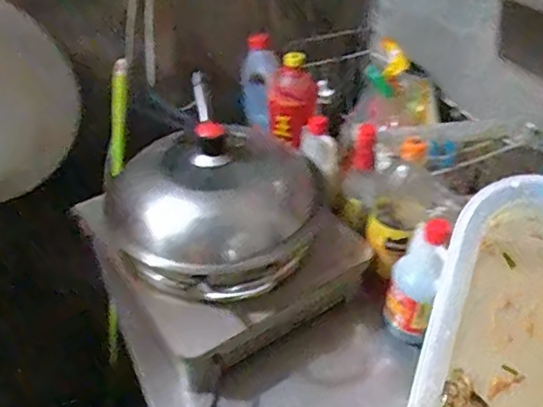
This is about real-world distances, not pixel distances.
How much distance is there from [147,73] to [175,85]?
4.32 inches

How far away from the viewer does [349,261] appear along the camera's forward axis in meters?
0.847

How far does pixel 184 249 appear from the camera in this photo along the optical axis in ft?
2.538

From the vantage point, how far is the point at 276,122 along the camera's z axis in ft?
3.138

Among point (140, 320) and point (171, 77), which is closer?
point (140, 320)

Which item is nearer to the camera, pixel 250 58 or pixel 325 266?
pixel 325 266

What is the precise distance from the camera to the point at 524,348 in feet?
1.404

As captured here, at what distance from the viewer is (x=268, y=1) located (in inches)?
42.79

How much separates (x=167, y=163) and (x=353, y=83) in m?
0.589

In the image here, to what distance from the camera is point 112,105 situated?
1050mm

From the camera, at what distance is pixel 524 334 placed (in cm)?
43.0

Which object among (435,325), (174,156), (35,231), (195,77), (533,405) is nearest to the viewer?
(435,325)

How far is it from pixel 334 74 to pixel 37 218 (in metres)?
0.725

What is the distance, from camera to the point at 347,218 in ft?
2.837

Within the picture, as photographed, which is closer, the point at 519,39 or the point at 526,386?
the point at 526,386

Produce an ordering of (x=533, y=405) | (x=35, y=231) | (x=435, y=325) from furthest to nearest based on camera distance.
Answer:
(x=35, y=231), (x=533, y=405), (x=435, y=325)

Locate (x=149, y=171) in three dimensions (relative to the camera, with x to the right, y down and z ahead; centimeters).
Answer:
(-19.2, -5.0, 83.7)

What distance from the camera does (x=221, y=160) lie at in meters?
0.800

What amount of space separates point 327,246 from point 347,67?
0.542 m

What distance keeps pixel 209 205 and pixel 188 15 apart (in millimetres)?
452

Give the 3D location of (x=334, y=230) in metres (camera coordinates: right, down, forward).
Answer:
(0.099, 0.042, 0.849)

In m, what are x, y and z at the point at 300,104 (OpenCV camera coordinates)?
(0.051, -0.174, 0.946)

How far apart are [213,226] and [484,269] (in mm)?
406
